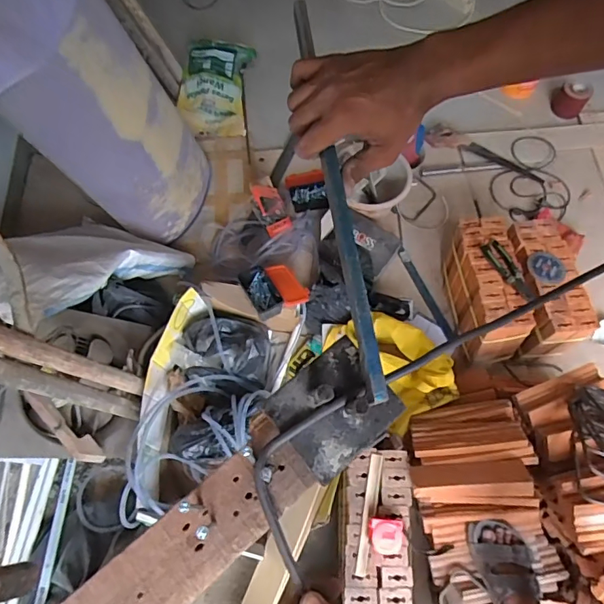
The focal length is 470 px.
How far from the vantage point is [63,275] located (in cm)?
109.3

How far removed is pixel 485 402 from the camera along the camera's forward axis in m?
1.12

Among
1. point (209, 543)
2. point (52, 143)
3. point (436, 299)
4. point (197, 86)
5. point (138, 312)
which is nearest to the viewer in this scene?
point (209, 543)

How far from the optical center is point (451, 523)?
0.99m

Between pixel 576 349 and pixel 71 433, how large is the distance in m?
1.36

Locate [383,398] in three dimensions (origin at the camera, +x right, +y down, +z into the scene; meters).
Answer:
(0.061, 0.071, 0.346)

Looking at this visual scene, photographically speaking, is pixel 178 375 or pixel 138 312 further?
pixel 138 312

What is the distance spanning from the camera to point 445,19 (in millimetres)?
1981

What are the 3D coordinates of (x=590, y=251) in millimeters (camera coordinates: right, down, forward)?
(894, -156, 1438)

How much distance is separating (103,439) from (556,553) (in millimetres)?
1083

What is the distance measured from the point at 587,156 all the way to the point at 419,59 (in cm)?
163.4

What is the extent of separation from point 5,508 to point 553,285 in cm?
151.2

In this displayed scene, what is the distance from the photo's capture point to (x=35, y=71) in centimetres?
96.3

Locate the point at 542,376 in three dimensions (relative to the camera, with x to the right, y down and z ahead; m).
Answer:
(0.700, 0.216, 1.355)

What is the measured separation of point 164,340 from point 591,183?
151.1cm

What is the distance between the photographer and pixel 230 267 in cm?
144.4

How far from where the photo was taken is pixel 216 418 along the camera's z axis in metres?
1.07

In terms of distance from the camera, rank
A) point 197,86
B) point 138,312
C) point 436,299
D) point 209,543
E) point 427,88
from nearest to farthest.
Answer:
1. point 209,543
2. point 427,88
3. point 138,312
4. point 436,299
5. point 197,86

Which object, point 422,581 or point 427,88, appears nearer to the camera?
point 427,88

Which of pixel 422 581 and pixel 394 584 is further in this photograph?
pixel 422 581

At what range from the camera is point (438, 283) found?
146.6cm

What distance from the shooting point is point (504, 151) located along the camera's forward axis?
5.516ft

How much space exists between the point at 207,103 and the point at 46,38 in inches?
29.67
